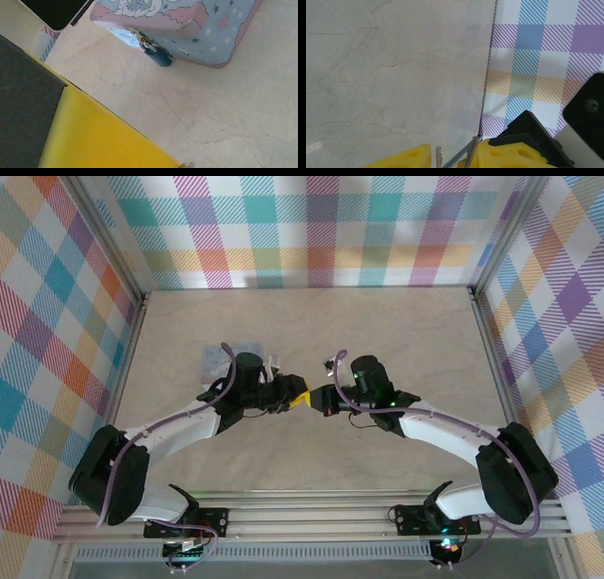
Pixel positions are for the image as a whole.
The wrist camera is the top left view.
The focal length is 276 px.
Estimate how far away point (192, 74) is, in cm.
29.9
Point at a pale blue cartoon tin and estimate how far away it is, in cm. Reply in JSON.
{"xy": [203, 1], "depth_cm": 22.1}
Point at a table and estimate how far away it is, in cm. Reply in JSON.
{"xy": [274, 127], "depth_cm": 22.1}
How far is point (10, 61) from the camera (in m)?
0.061
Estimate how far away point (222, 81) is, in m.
0.270
